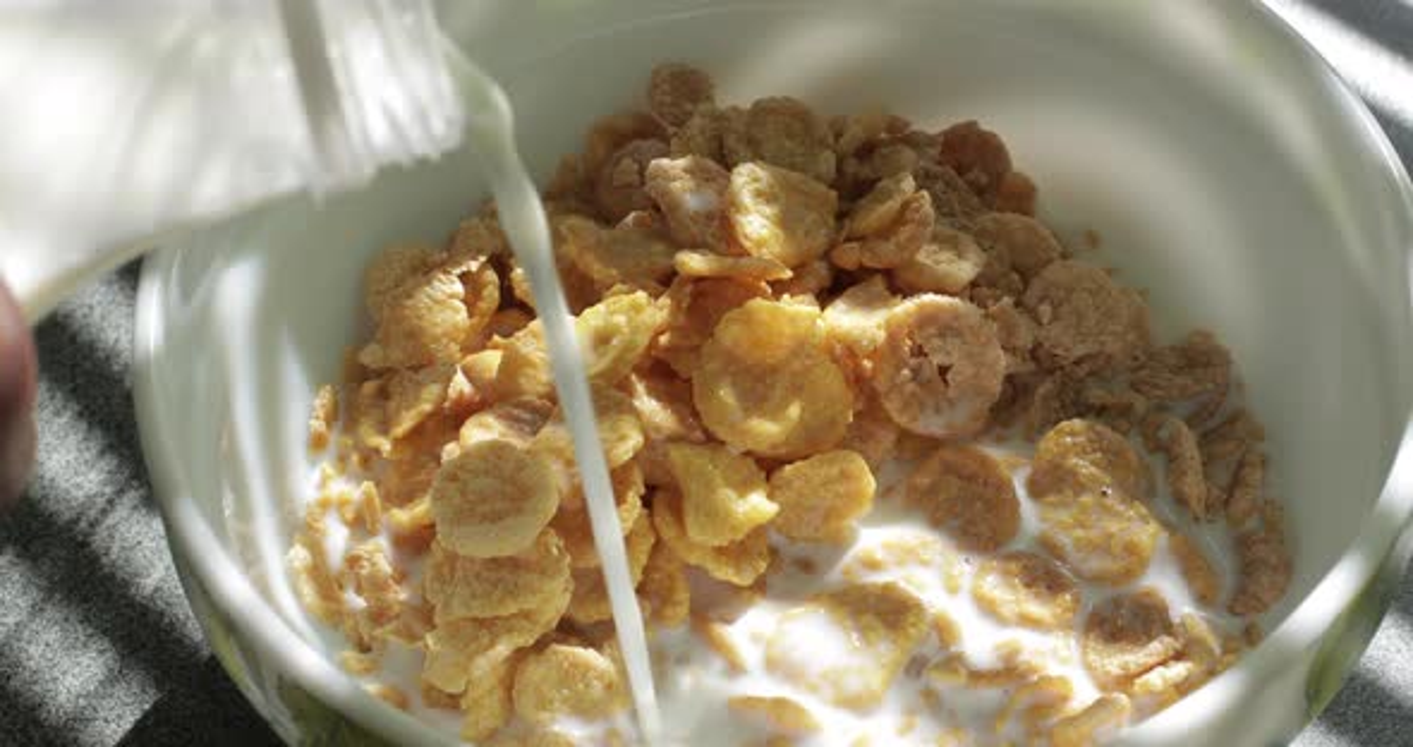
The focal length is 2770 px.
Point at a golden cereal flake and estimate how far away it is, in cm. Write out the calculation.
Pixel: (848, 642)
Edge pixels: (767, 669), (928, 616)
Apparent size = sqrt((928 - 767)^2 + (669 - 616)^2) = 169 px
Physical size ≈ 2.2 cm
Distance = focal length * physical size / apparent size = 2770 * 2.2 / 169 = 36.1 cm
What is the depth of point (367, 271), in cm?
39.7
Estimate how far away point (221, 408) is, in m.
0.36
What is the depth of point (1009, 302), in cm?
39.0
